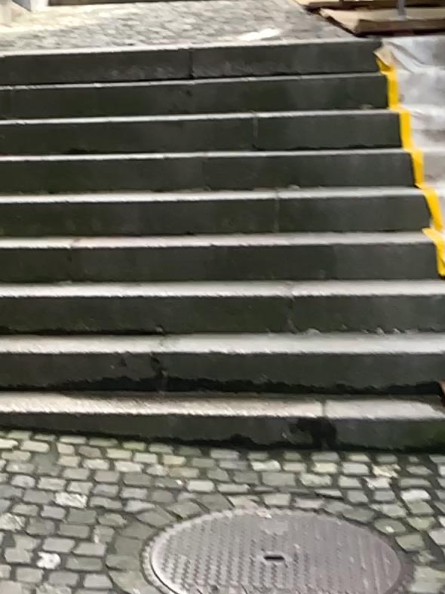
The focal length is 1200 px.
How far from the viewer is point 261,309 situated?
4.80 m

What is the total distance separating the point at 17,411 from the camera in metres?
4.19

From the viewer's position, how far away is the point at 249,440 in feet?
13.7

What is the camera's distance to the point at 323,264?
16.5 ft

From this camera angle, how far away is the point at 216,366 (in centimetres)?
450

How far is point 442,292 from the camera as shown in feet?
15.8

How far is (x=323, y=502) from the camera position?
12.2 ft
